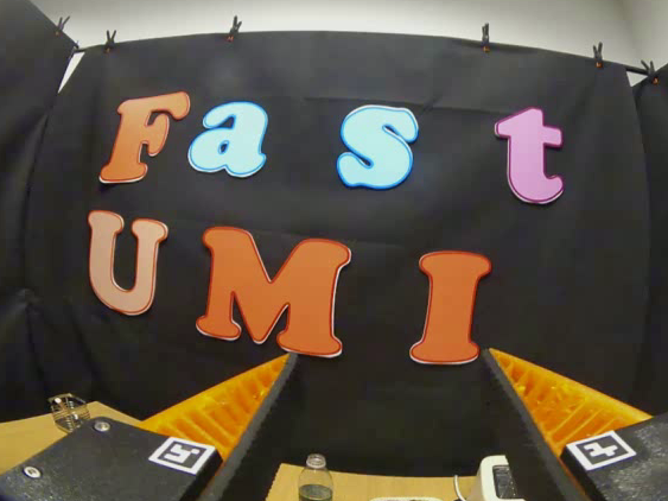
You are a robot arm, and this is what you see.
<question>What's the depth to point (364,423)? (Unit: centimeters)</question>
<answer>80.1 cm</answer>
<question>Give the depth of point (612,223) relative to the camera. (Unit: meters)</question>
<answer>0.711 m</answer>
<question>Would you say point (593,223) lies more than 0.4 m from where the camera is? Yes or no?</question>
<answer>Yes</answer>
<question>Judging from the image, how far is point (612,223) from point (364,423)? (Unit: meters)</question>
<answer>0.780 m</answer>
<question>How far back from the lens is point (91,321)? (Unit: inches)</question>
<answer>35.2 in</answer>
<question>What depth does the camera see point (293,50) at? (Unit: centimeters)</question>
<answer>82.4 cm</answer>
